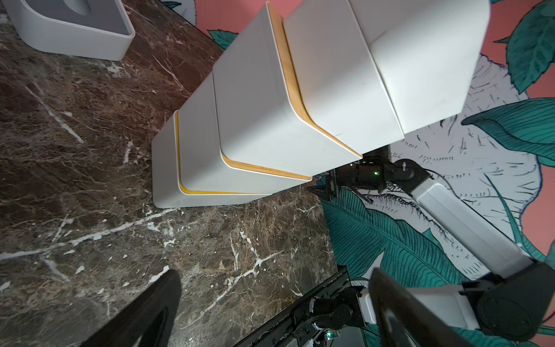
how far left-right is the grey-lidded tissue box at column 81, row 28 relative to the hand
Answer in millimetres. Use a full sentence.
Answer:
Lining my fingers up with the grey-lidded tissue box at column 81, row 28 takes a sideways move of 262 millimetres to the left.
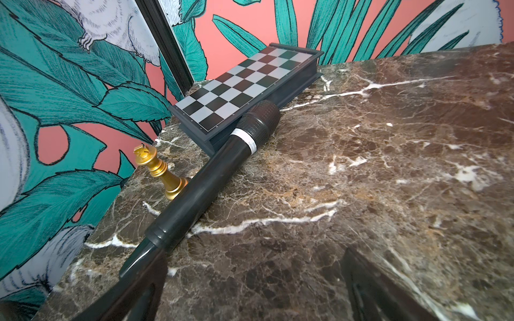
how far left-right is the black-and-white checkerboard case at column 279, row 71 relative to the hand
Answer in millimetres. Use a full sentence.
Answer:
Lining my fingers up with the black-and-white checkerboard case at column 279, row 71 takes a sideways move of 44 millimetres to the right.
